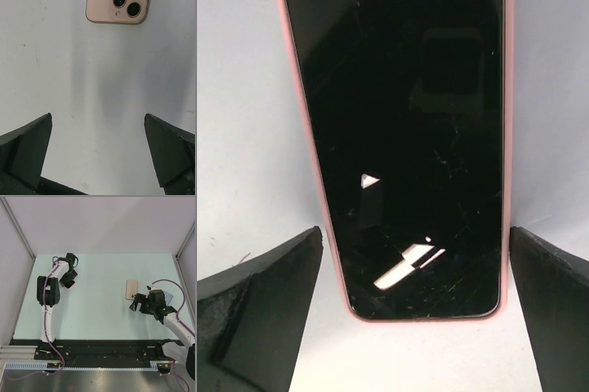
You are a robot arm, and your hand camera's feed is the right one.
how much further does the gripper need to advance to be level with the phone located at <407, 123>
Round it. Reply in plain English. 2 centimeters forward.
